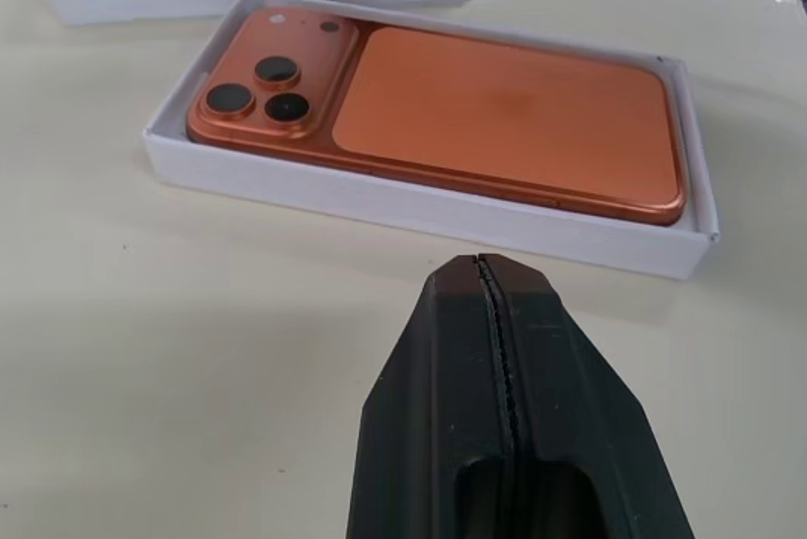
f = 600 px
Prompt: What's the physical length of the white box located at (625,245) (centimeters)?
Response: 17cm.

Prompt: Say how far the phone located at (537,127) is from the white box located at (625,245). Use centimeters.
Response: 5cm.

